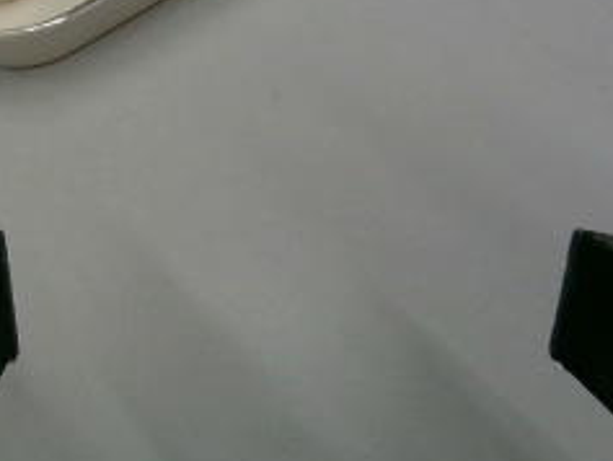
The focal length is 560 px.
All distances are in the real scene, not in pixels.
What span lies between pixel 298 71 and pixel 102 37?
2.41 inches

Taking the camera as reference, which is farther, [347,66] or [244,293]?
[347,66]

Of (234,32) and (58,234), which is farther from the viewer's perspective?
(234,32)

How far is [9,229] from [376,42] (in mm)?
119

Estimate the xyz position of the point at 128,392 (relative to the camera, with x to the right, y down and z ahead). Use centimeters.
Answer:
(-3.7, 3.3, 11.3)

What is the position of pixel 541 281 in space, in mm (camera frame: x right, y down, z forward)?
(54, 12, 140)

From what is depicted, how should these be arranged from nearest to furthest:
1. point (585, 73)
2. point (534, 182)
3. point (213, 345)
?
point (213, 345) < point (534, 182) < point (585, 73)

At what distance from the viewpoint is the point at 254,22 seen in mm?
174

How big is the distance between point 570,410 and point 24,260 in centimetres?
12.3

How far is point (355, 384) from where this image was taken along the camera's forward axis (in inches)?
4.77

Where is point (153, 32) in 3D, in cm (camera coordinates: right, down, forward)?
(-4.7, -6.1, 16.7)

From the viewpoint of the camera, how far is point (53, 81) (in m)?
0.152

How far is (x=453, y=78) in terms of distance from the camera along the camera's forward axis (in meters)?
0.170

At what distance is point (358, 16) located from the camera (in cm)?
18.0

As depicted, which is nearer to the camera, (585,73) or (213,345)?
(213,345)

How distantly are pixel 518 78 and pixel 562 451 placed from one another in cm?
10.4

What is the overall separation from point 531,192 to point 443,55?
0.168 ft

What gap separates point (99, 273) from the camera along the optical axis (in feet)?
0.411

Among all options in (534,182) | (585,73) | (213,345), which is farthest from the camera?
(585,73)

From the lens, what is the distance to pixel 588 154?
162mm

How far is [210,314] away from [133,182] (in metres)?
0.041

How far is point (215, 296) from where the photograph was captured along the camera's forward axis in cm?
12.6

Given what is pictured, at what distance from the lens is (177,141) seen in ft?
0.482
